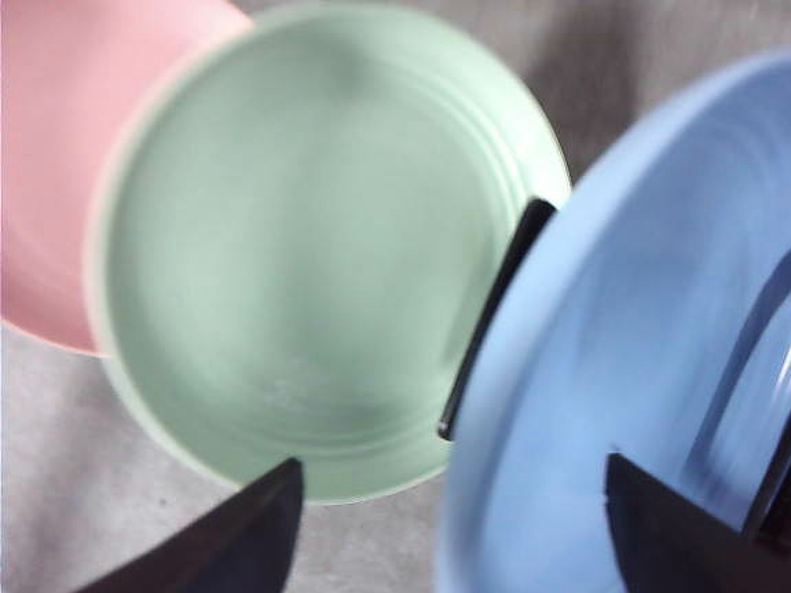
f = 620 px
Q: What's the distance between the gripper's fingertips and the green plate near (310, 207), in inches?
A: about 6.6 inches
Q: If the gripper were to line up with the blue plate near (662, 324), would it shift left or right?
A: right
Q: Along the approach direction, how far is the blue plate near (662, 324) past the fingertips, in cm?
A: about 6.4 centimetres
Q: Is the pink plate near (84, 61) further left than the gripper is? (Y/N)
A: Y
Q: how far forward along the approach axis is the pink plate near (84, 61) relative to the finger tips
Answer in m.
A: about 0.260 metres
